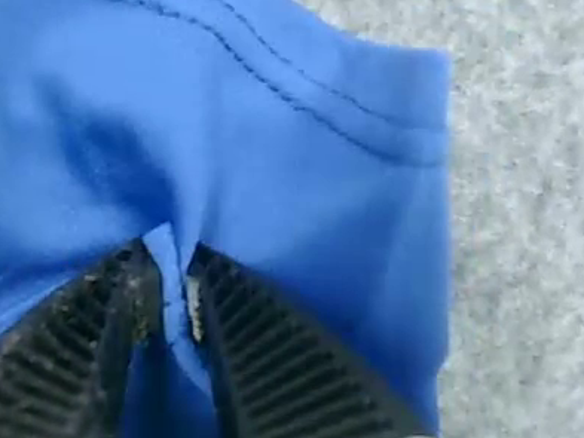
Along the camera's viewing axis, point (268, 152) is 0.135 m out.
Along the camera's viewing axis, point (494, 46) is 0.147 m out.
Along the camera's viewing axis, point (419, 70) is 0.134 m out.
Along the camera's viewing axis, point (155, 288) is 0.126 m out.
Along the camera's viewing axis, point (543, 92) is 0.151 m out.
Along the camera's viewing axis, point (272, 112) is 0.134 m out.
